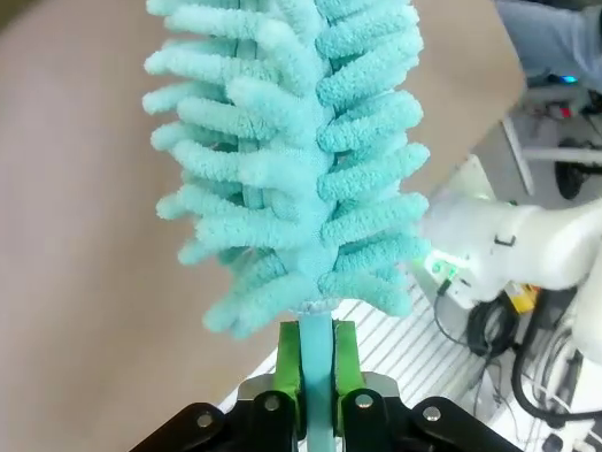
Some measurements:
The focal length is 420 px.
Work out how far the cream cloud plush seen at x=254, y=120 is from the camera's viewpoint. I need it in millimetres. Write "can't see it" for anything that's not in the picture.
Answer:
can't see it
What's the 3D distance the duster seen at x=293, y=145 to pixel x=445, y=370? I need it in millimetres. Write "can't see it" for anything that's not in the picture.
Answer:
725 millimeters
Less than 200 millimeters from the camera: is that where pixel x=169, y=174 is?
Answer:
No
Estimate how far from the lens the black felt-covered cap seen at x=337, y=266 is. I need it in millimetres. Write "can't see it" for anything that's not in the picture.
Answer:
can't see it
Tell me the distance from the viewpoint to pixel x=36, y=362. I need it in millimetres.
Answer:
311 millimeters
